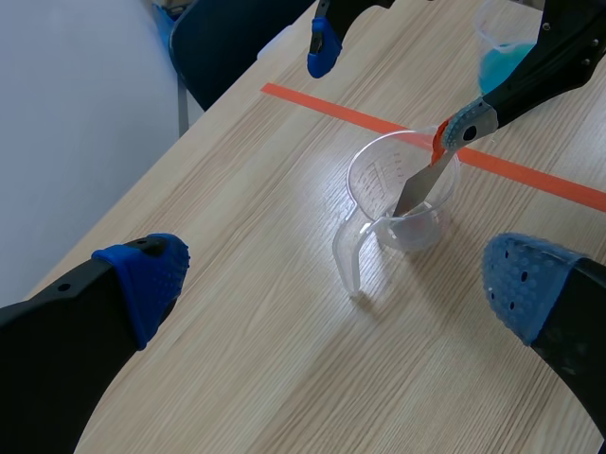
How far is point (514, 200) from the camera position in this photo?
1.175 feet

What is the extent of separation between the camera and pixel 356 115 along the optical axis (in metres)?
0.483

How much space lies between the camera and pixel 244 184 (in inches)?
19.15

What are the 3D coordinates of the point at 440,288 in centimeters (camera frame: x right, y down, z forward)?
(12.3, 5.0, 34.0)

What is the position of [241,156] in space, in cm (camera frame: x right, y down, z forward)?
(-8.8, -10.8, 51.4)

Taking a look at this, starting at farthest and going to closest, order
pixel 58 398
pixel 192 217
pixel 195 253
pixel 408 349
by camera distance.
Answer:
pixel 192 217 → pixel 195 253 → pixel 408 349 → pixel 58 398

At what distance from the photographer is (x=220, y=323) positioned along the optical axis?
396mm

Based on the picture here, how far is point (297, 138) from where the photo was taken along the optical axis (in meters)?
0.498

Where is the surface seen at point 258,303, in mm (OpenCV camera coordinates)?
(-50, 72, 393)

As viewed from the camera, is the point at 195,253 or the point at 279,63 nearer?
the point at 195,253

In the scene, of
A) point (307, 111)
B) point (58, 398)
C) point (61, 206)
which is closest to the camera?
point (58, 398)

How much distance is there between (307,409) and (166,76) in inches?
69.27

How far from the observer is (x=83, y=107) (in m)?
1.046

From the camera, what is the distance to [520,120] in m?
0.400

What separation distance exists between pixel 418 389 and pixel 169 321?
271mm

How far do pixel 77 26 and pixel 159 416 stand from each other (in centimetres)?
129.8

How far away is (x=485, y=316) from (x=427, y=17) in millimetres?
445

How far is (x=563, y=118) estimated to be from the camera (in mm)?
385

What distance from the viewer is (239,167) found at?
505mm

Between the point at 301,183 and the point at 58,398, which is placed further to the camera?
the point at 301,183

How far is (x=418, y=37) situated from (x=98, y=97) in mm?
1016

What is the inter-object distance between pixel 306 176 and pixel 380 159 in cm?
12.8

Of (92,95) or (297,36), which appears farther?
(92,95)
